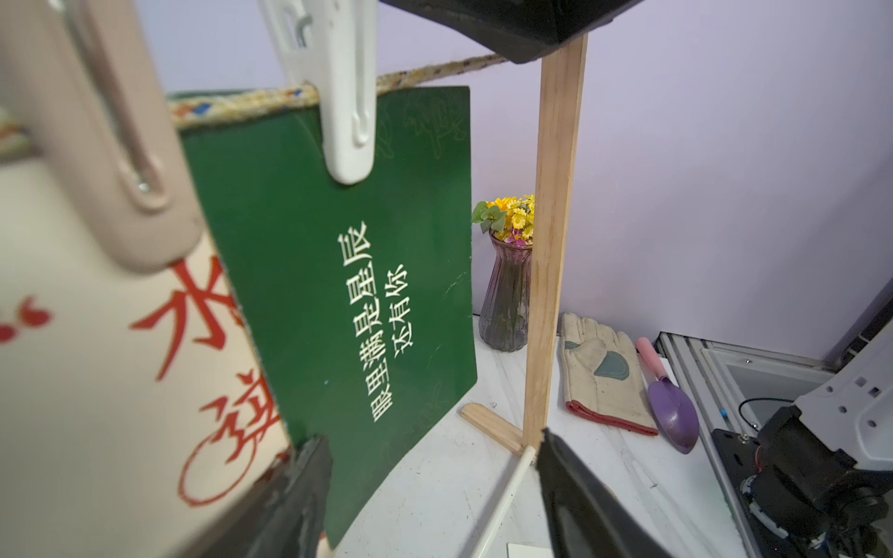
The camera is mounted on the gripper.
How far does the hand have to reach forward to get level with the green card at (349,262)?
1.1 inches
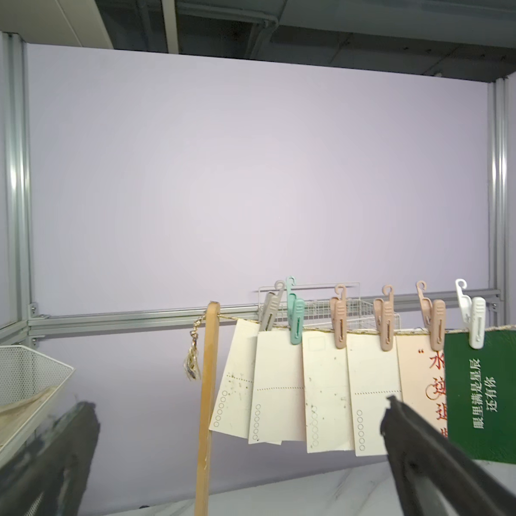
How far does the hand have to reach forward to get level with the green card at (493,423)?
6.1 inches
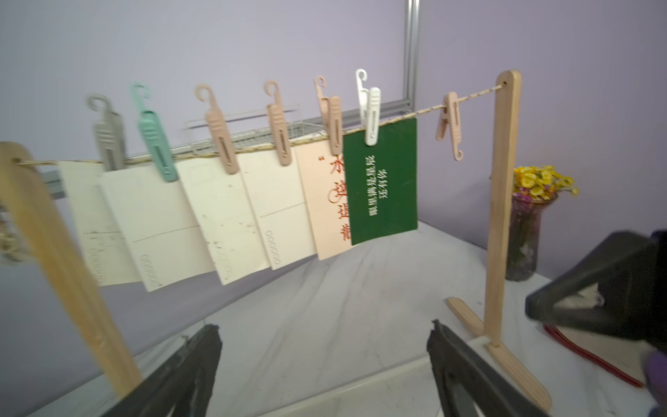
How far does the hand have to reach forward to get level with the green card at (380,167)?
8.2 inches
